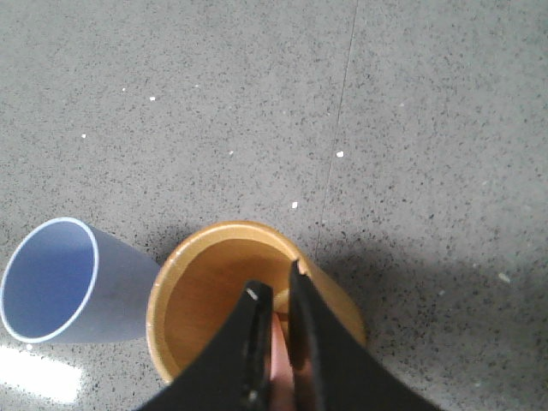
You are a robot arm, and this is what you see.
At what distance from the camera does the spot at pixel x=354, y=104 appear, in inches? 14.1
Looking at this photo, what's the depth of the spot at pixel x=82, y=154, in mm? 458
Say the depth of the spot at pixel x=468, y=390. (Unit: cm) 25.2
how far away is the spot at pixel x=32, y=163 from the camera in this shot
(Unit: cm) 48.4
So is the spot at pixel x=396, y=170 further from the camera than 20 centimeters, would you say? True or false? True
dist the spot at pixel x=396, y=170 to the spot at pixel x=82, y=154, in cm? 33.0
